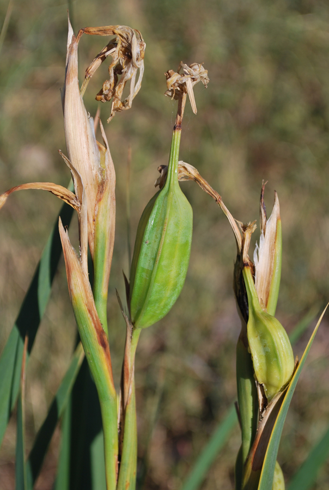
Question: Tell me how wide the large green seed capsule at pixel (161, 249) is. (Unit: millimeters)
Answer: 22 millimeters

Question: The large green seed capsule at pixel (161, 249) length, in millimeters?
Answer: 80 millimeters

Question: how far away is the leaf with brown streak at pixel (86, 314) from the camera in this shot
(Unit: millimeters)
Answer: 208 millimeters

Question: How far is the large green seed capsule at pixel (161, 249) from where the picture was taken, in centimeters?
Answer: 20.8 centimeters

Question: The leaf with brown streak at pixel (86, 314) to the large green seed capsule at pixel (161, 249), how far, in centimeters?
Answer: 3.9 centimeters

